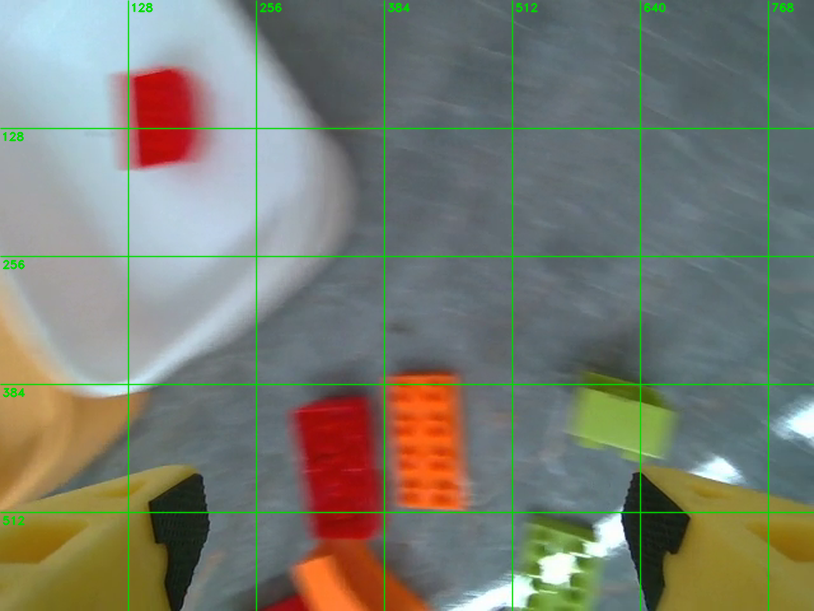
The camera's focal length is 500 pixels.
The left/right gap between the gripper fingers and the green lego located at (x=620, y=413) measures 0.08 meters right.
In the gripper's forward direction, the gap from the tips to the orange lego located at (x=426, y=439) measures 0.11 meters.
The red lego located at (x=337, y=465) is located 0.15 meters from the end effector's fingertips.
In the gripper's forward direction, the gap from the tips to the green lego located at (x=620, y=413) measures 0.08 meters.
